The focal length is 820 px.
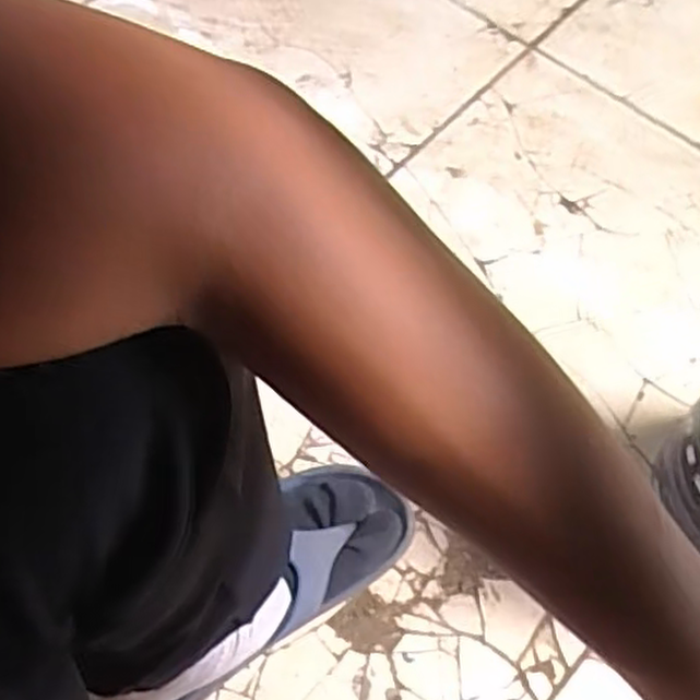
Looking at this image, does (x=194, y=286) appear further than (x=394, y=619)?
No

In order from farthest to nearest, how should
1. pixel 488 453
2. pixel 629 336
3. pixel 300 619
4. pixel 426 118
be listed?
pixel 426 118 → pixel 629 336 → pixel 300 619 → pixel 488 453

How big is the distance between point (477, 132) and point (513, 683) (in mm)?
498

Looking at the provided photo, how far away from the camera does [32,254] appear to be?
0.168 metres

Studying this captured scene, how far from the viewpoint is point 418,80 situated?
0.815 metres

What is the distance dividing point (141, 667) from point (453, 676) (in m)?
0.273

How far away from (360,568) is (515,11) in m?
0.587

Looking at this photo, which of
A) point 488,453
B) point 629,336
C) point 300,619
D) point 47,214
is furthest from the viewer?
point 629,336

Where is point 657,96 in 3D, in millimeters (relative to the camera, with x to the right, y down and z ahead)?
(306, -252, 791)

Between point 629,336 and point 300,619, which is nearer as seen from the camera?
point 300,619

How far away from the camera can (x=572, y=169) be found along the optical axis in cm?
75.7

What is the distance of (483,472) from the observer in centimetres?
21.1

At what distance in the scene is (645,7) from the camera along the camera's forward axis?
0.830 m

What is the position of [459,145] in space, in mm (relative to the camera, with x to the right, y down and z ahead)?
(105, -195, 779)

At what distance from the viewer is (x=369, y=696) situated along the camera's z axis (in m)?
0.584

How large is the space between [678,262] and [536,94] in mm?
222

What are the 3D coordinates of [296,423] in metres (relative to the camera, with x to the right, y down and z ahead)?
(-0.041, 0.058, 0.649)

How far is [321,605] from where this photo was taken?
585mm

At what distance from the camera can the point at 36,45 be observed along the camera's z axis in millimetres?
176

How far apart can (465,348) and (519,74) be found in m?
0.671

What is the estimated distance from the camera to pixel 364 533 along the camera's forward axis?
590 millimetres

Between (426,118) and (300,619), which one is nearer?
(300,619)

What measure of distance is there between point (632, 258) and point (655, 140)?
0.140 m
